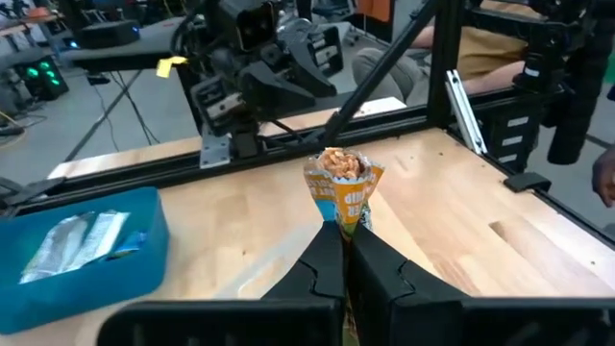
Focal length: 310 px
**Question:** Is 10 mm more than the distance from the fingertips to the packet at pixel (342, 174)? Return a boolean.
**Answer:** False

